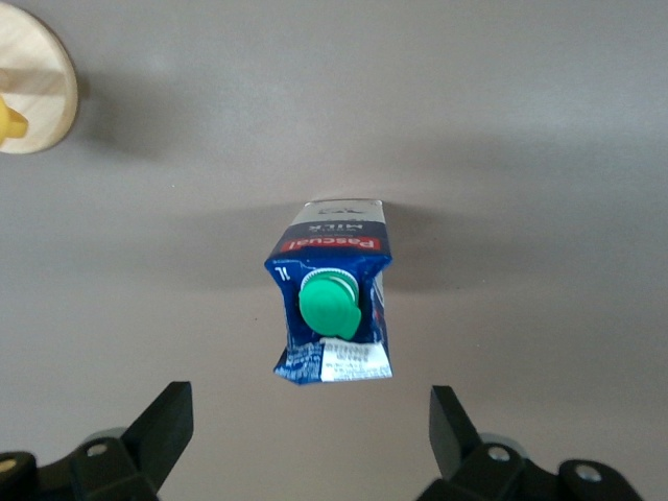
additional distance the spot at [410, 215] beyond the spot at [336, 242]: 0.16 m.
the spot at [302, 246] observed depth: 0.23 m.
range to the spot at [414, 208]: 0.40 m.
the spot at [229, 450] observed depth: 0.49 m.
